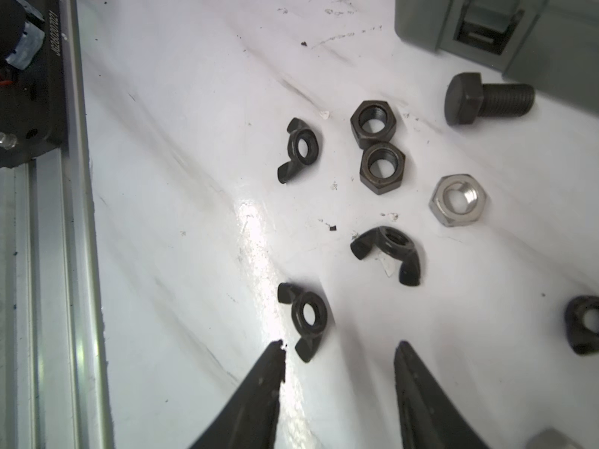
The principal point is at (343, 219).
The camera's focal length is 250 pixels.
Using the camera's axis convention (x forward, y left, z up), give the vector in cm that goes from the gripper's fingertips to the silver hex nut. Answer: 4.4, -6.9, 5.6
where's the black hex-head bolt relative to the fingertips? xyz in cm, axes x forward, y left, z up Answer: 3.6, -8.0, 10.4
